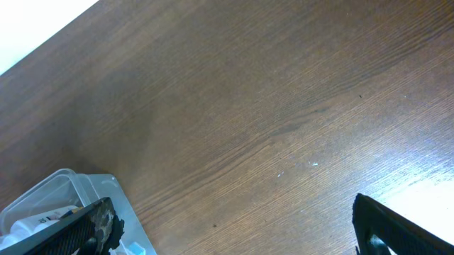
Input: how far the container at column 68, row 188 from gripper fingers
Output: around 33.6 centimeters
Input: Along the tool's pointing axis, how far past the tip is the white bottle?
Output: around 15.7 centimeters
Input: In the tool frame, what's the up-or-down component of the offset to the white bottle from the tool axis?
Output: down 18.5 centimeters
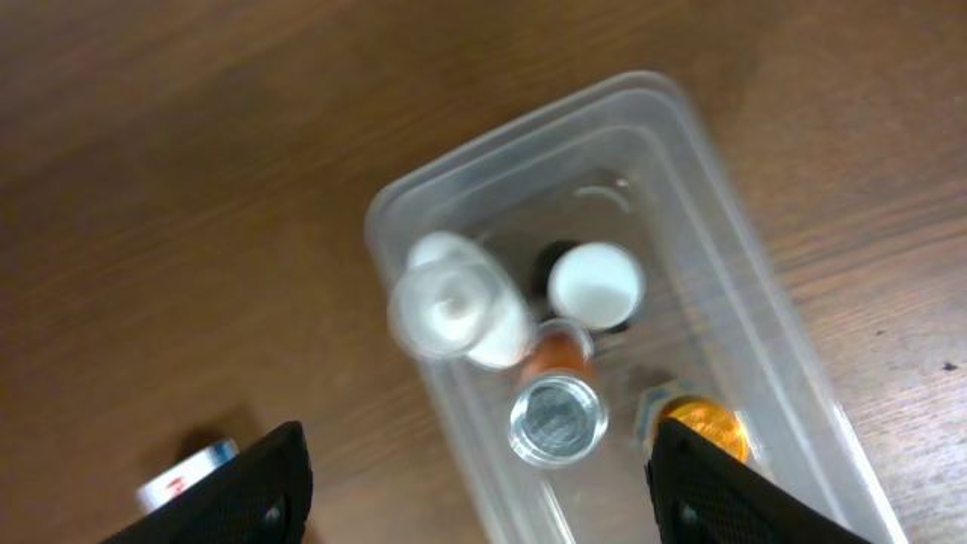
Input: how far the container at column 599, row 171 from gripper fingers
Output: around 22.0 centimeters
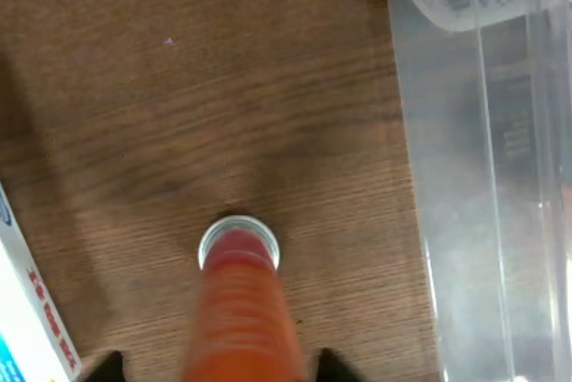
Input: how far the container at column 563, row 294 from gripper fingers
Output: around 8.7 centimeters
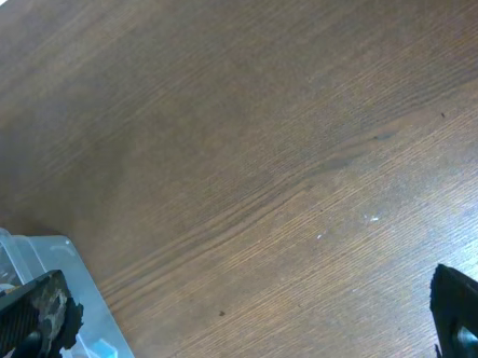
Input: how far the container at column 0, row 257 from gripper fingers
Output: around 32.4 centimeters
